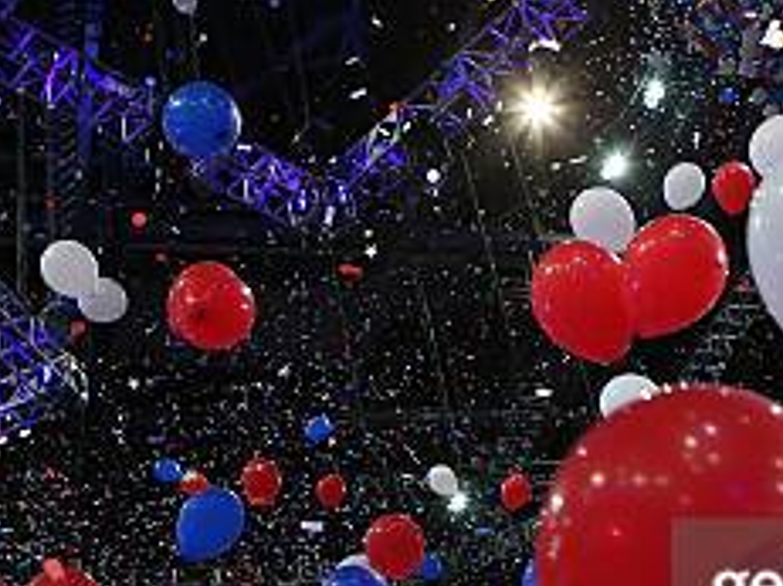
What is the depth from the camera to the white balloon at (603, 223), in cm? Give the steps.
Edges: (568, 220), (636, 220)
True size across the line of sight ~ 20.8 cm
Size in pixels = 636 - 568 = 68 px
Focal length ~ 1400 px
Distance from the camera = focal length * true size / size in pixels = 1400 * 20.8 / 68 = 428.2 cm
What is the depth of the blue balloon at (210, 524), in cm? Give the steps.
Edges: (210, 486), (210, 561)
True size across the line of sight ~ 24.2 cm
Size in pixels = 561 - 486 = 75 px
Distance from the camera = focal length * true size / size in pixels = 1400 * 24.2 / 75 = 451.7 cm
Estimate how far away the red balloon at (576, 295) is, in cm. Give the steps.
Edges: (584, 241), (584, 362)
True size across the line of sight ~ 31.1 cm
Size in pixels = 362 - 241 = 121 px
Distance from the camera = focal length * true size / size in pixels = 1400 * 31.1 / 121 = 359.8 cm
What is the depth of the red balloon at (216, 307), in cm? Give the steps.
Edges: (210, 261), (210, 353)
True size across the line of sight ~ 28.3 cm
Size in pixels = 353 - 261 = 92 px
Distance from the camera = focal length * true size / size in pixels = 1400 * 28.3 / 92 = 430.7 cm
